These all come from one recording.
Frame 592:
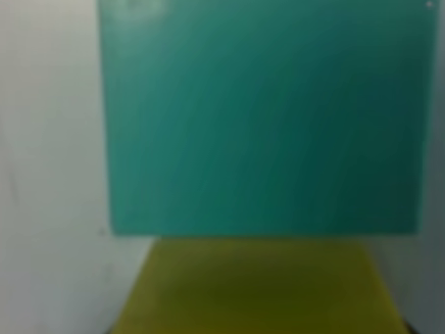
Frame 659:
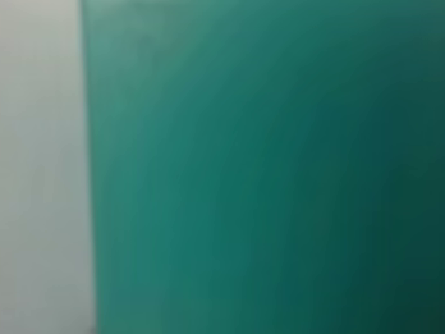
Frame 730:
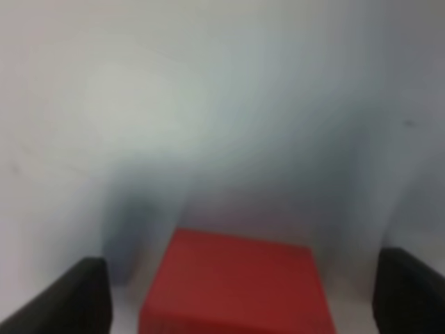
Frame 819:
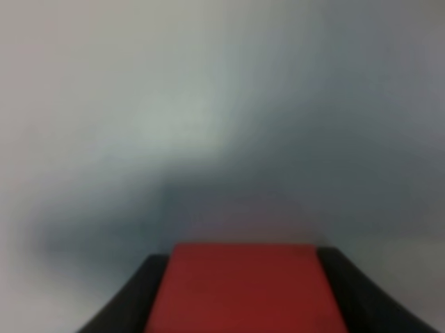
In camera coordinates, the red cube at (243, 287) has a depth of 3.8 inches.
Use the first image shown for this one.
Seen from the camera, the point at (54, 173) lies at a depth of 4.7 inches.
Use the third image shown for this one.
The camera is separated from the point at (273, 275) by 4.1 inches.
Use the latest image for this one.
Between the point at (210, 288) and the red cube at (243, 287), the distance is 0.3 inches.
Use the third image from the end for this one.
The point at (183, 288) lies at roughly 3.5 inches from the camera.
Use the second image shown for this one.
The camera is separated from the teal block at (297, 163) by 3.3 inches.
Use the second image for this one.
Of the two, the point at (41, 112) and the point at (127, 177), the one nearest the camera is the point at (127, 177).
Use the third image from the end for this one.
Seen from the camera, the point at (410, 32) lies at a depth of 3.2 inches.
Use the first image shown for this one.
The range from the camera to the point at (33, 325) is 4.9 inches.
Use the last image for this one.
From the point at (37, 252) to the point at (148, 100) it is 2.2 inches.
